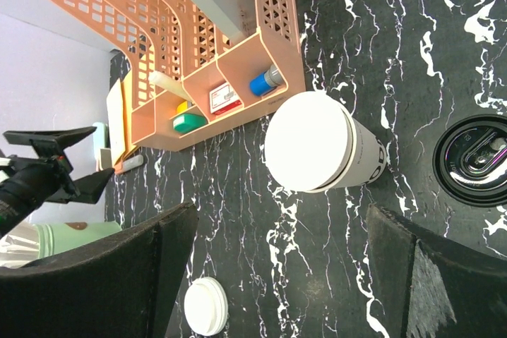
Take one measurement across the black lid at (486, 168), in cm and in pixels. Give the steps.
True size ≈ 8.7 cm
Edges: (486, 115), (486, 206)
Apparent size = 206 - 115 = 91 px
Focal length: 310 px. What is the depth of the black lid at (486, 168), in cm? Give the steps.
Distance from the camera = focal length * true size / apparent size = 310 * 8.7 / 91 = 29.6 cm
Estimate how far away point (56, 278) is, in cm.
6.1
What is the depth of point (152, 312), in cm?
10.4
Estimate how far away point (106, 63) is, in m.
0.867
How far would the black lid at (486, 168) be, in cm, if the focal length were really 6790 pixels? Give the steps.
Distance from the camera = focal length * true size / apparent size = 6790 * 8.7 / 91 = 649.2 cm
